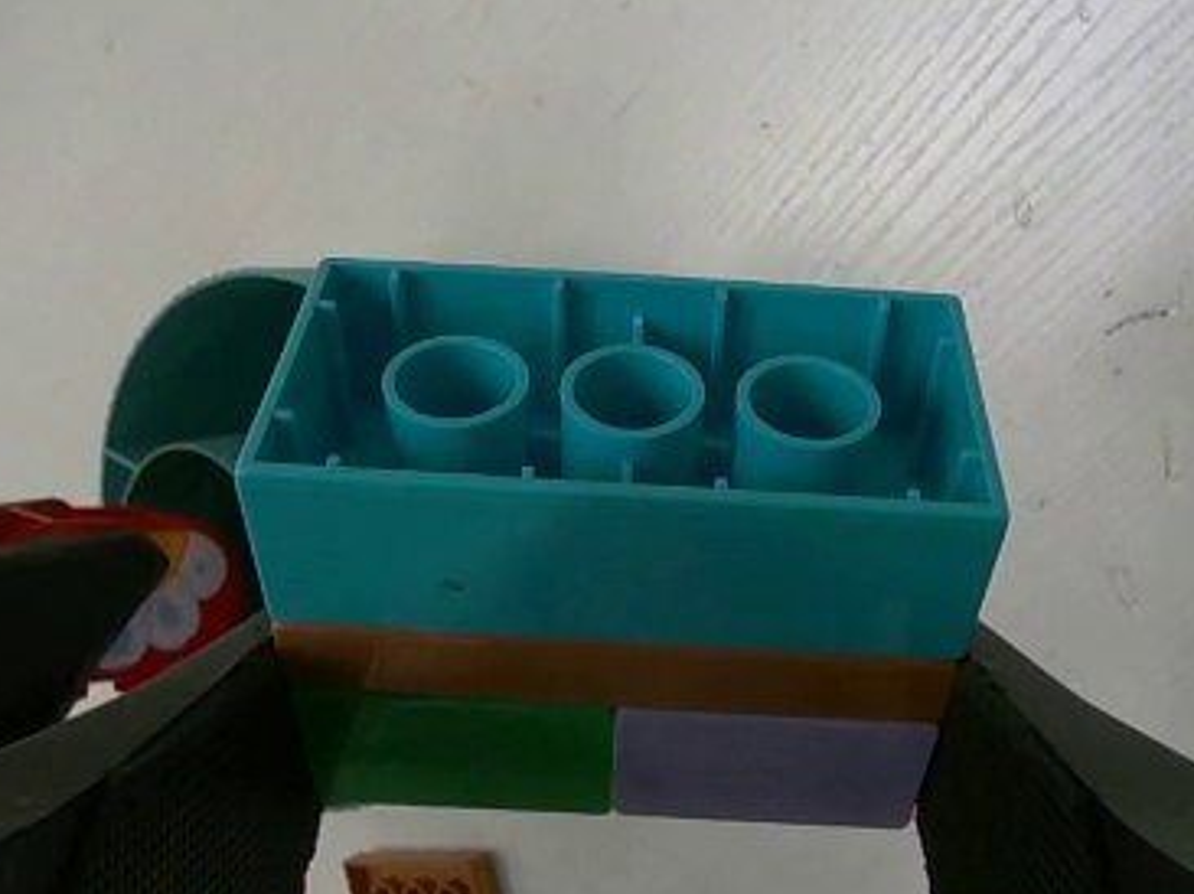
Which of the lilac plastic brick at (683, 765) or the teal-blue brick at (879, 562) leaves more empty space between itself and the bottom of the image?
The teal-blue brick.
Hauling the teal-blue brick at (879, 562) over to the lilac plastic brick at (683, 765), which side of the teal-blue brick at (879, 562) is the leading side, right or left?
Left.
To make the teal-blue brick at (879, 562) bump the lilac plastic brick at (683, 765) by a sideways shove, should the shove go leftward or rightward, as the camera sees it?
Leftward.
